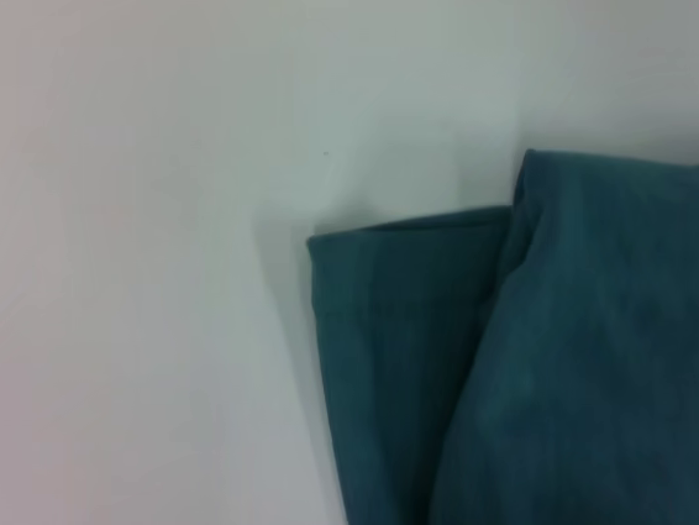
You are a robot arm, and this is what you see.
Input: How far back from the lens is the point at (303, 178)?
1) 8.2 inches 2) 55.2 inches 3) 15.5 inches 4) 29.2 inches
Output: 1)
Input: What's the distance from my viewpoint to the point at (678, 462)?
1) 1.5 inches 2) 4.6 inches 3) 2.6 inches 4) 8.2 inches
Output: 4)
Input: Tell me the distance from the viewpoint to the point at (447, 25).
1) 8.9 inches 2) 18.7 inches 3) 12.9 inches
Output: 1)
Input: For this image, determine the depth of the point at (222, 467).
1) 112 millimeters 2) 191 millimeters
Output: 2)
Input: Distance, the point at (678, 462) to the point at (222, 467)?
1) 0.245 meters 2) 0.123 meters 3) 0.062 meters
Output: 2)
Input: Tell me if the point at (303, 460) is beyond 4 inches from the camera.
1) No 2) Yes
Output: 2)
